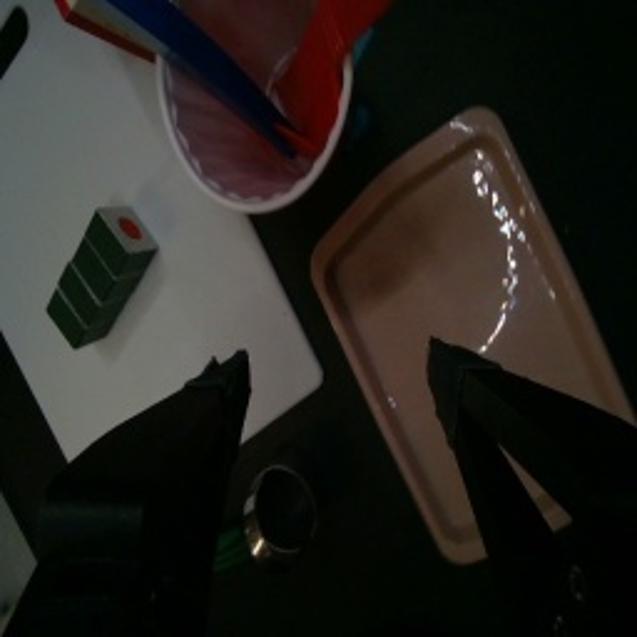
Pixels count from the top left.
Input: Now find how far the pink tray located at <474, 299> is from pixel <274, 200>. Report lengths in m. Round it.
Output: 0.17
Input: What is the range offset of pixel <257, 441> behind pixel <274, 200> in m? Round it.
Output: 0.15
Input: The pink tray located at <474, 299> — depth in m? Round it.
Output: 0.28
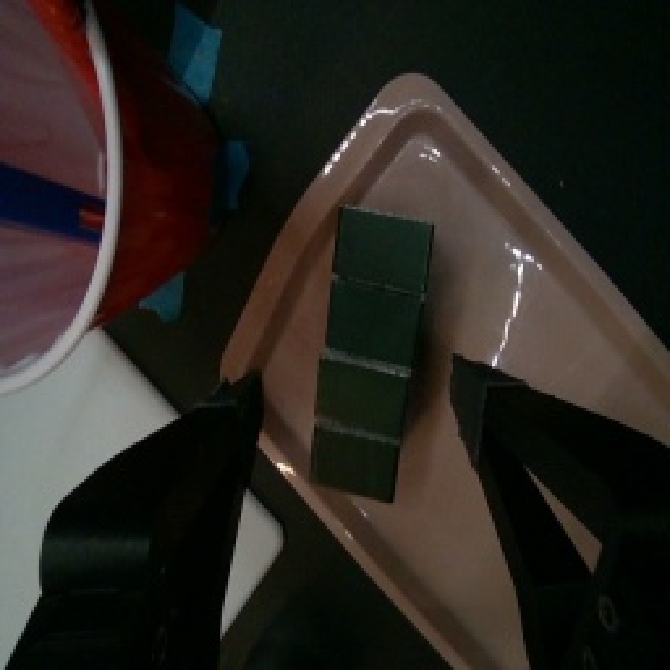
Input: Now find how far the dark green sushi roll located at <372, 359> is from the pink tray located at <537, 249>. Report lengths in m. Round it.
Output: 0.09
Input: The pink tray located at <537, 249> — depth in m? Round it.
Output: 0.18
